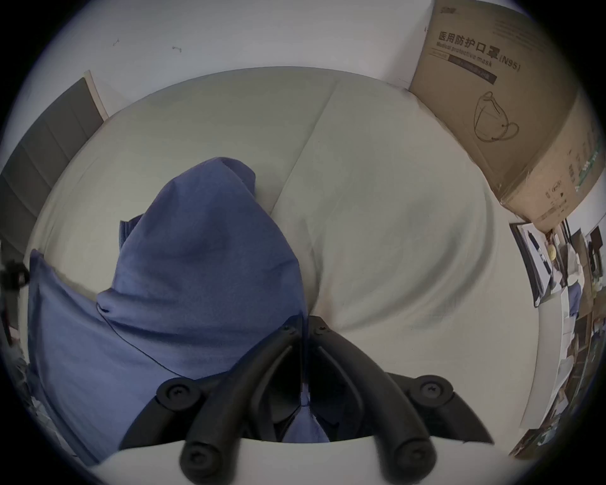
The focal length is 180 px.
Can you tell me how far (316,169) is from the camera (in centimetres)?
16.4

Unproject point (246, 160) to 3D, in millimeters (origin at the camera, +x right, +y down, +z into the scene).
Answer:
(-57, -84, 166)

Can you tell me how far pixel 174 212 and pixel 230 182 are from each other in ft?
0.183

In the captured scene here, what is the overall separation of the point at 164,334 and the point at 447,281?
23.9 cm

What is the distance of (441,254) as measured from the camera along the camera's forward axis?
0.134m

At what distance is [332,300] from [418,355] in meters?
0.080

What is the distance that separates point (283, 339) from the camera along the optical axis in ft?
0.258

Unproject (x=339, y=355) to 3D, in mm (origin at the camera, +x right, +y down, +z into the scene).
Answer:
(15, 47, 65)

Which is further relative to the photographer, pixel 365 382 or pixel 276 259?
pixel 276 259

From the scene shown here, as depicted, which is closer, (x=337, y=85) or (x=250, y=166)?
(x=250, y=166)

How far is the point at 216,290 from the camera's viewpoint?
0.393ft

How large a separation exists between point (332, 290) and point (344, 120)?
0.783 feet

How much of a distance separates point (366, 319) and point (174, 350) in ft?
0.476

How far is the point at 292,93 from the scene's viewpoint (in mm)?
264

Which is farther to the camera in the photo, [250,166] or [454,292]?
[250,166]

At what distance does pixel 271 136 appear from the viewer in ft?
0.615

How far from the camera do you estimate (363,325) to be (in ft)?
0.347

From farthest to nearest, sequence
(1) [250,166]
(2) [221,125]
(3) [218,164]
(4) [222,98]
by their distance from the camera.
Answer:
(4) [222,98] → (2) [221,125] → (1) [250,166] → (3) [218,164]

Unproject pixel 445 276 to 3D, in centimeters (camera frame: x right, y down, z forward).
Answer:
(12.5, 3.0, 12.4)

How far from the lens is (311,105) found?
239 millimetres

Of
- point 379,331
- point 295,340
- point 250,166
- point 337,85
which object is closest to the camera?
point 295,340

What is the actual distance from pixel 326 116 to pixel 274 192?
17.3 centimetres

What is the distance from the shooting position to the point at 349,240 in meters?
0.133
